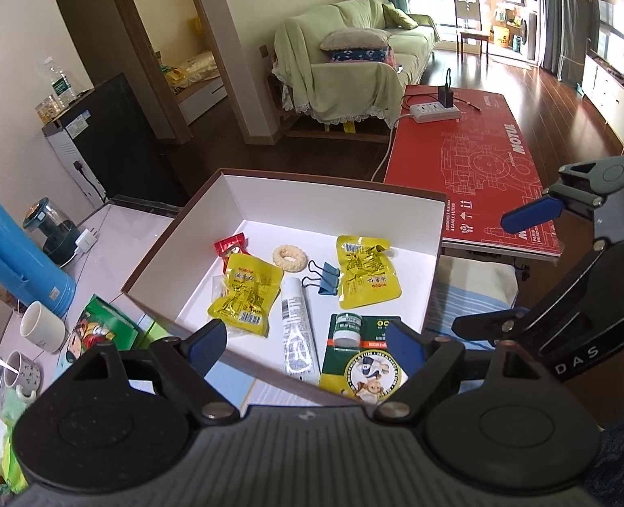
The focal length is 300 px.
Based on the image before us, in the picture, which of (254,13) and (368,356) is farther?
(254,13)

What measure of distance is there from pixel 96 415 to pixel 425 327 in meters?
0.358

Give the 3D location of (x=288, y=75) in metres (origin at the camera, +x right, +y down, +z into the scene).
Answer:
(-0.149, -1.146, 1.701)

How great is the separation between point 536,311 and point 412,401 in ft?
0.298

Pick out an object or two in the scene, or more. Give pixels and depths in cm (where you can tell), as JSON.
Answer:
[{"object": "red mat", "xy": [474, 163], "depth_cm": 65.0}, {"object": "power strip", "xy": [435, 111], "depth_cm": 78.4}, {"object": "yellow snack pouch", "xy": [247, 296], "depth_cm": 39.2}, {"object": "brown box", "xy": [183, 220], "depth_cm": 40.1}, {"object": "covered sofa", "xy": [353, 62], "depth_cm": 153.8}, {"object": "pale ring-shaped biscuit", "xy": [287, 258]}]

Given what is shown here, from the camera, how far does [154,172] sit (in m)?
1.005

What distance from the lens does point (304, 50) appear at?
157.2cm

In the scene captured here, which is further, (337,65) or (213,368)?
(337,65)

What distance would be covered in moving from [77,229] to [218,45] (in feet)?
5.423

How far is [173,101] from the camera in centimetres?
233.0

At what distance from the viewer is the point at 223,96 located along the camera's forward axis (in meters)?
3.094

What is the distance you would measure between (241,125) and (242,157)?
260 millimetres

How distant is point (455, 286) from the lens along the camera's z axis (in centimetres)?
37.2

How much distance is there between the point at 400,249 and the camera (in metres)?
0.424

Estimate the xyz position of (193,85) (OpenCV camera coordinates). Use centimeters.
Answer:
(-128.8, -183.6, 273.4)

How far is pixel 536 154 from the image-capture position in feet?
5.392

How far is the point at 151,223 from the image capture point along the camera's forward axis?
606mm

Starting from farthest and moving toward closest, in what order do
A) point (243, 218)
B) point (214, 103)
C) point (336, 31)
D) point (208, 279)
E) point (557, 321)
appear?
point (214, 103) → point (336, 31) → point (243, 218) → point (208, 279) → point (557, 321)
